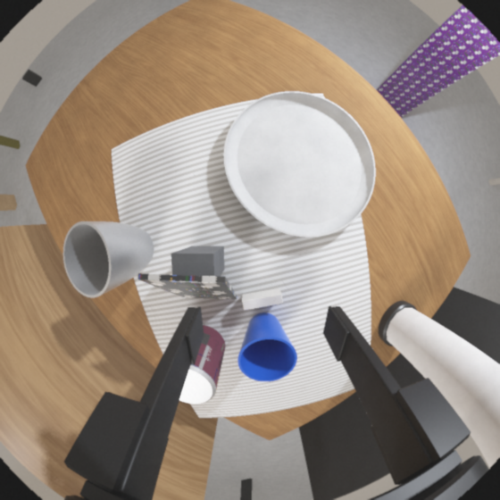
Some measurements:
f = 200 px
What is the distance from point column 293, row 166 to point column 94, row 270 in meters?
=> 0.319
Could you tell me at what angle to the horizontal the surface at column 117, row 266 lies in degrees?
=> 90
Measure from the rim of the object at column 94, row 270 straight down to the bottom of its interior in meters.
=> 0.113
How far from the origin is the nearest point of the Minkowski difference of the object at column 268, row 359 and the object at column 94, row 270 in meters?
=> 0.161
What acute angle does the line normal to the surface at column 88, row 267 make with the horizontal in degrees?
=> 2
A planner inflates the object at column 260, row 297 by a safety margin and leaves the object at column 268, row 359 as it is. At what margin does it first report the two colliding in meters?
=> 0.018
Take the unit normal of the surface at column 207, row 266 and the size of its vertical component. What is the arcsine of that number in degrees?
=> 90
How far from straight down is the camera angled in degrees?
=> 7
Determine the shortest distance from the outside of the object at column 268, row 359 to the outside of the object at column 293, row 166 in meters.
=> 0.120
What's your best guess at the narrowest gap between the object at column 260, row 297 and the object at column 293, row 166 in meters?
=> 0.081
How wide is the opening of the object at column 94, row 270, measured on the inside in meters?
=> 0.080
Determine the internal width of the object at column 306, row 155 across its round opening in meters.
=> 0.223
